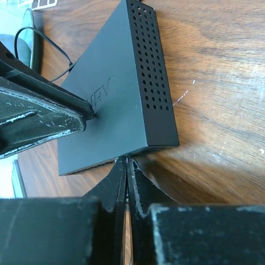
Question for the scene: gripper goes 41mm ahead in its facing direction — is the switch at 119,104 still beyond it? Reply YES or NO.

NO

